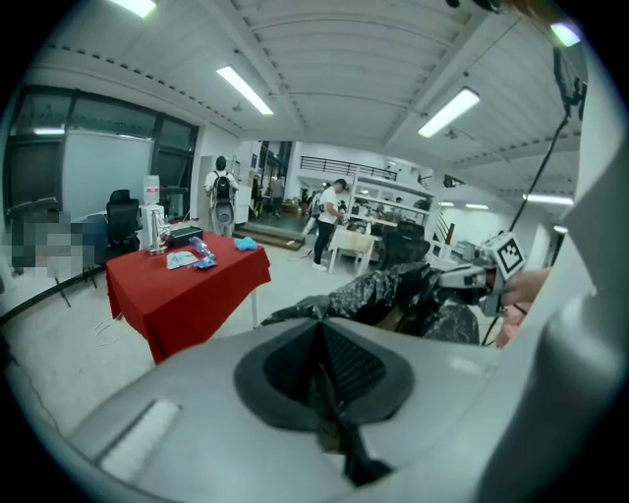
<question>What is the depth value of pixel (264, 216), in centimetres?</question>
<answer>Close to 493.0 centimetres.</answer>
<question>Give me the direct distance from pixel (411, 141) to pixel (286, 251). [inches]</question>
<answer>Just about 148.5 inches.</answer>
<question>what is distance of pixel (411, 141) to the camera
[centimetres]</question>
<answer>Maybe 258.6 centimetres.</answer>
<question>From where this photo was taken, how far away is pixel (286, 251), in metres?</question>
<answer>Depth: 3.161 metres.</answer>
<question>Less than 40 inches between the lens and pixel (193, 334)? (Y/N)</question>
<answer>Y</answer>
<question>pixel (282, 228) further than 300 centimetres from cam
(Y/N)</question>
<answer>Y</answer>
